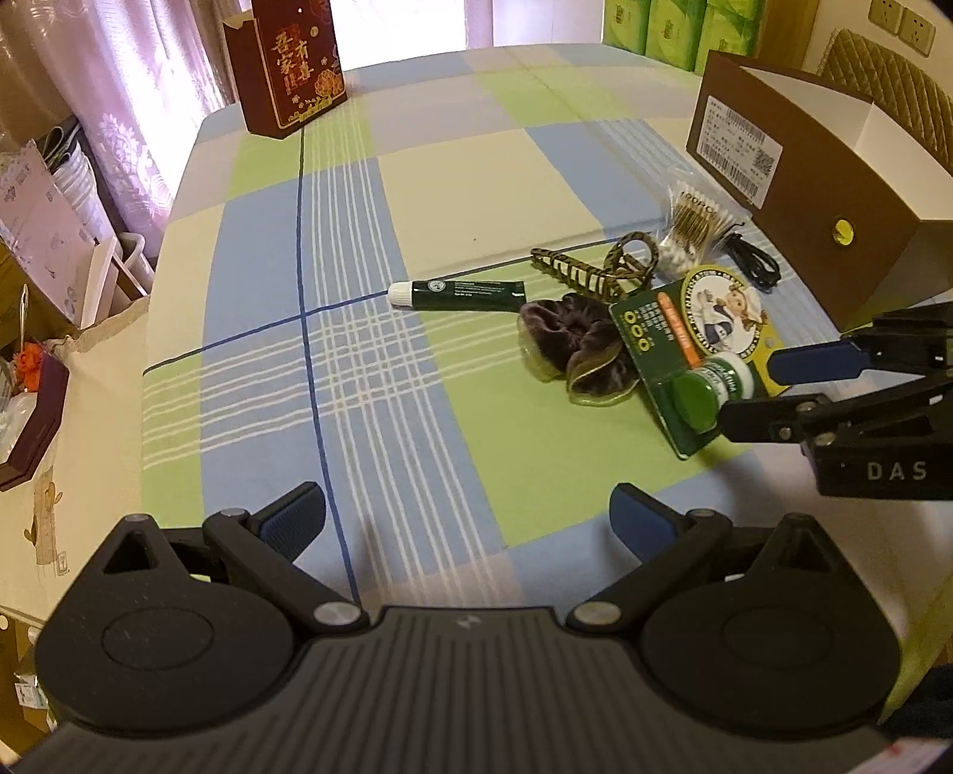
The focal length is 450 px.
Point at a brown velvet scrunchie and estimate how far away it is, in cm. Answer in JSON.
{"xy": [566, 345], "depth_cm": 22.1}
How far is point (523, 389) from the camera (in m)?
0.234
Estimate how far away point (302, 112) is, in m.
0.388
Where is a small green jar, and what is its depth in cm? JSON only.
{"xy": [700, 402], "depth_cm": 19.1}
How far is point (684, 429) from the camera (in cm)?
20.6
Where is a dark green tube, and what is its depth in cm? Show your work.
Pixel: (458, 295)
Edge pixels: (387, 294), (525, 296)
Span in pixels = √((525 - 387)² + (296 - 294)²) = 138 px
True span ≈ 8.3 cm
Depth = focal length · true span / span in pixels = 450 · 8.3 / 138 = 27.1 cm
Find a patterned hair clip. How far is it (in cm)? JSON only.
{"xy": [572, 271], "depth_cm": 27.7}
